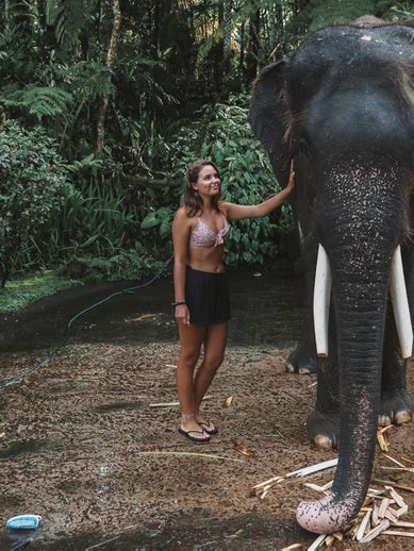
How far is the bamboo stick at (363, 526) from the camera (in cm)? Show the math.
Opposite edges: (372, 509), (356, 540)
Actual span ≈ 14.5 cm
Span in the image = √((372 - 356)² + (540 - 509)²) = 35 px
Focal length ≈ 770 px
Depth = focal length × actual span / span in the image = 770 × 14.5 / 35 = 319.0 cm
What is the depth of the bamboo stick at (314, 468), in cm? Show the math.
Opposite edges: (285, 477), (337, 461)
Actual span ≈ 26.9 cm
Span in the image = √((337 - 285)² + (477 - 461)²) = 54 px
Depth = focal length × actual span / span in the image = 770 × 26.9 / 54 = 383.6 cm
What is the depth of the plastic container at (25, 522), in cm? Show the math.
Opposite edges: (6, 522), (40, 522)
Actual span ≈ 15.2 cm
Span in the image = 40 - 6 = 34 px
Depth = focal length × actual span / span in the image = 770 × 15.2 / 34 = 344.2 cm
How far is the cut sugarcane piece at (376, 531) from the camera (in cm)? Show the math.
Opposite edges: (360, 543), (389, 522)
Actual span ≈ 14.9 cm
Span in the image = √((389 - 360)² + (543 - 522)²) = 36 px
Depth = focal length × actual span / span in the image = 770 × 14.9 / 36 = 318.7 cm
